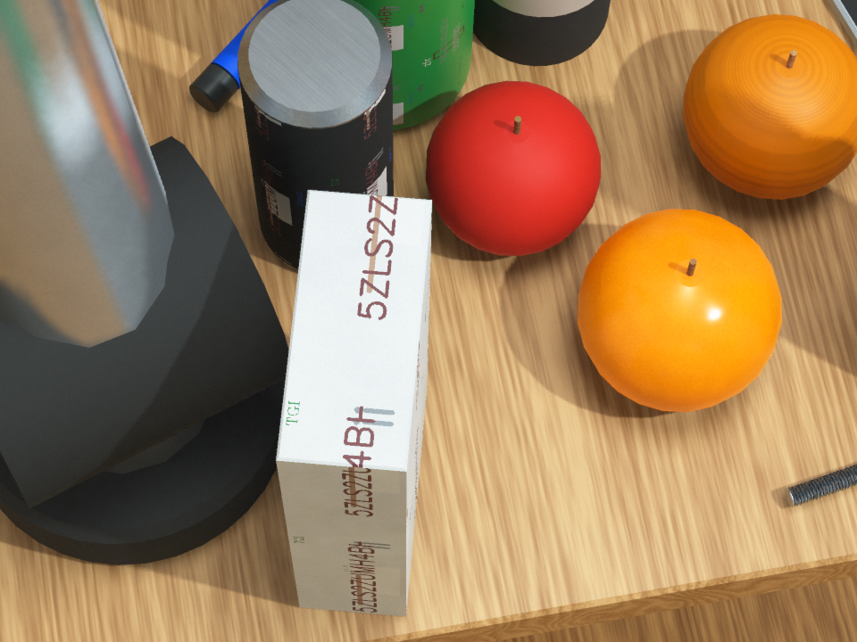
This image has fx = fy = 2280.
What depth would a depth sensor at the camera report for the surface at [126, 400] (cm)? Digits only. 74.7
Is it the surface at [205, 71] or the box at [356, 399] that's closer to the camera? box at [356, 399]
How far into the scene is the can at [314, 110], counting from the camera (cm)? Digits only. 76.9
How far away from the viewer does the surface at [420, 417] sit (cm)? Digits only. 79.8
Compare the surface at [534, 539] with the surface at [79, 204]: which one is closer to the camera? surface at [79, 204]
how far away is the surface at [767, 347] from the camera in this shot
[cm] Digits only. 83.2
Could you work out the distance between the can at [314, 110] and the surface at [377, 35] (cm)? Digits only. 3.6
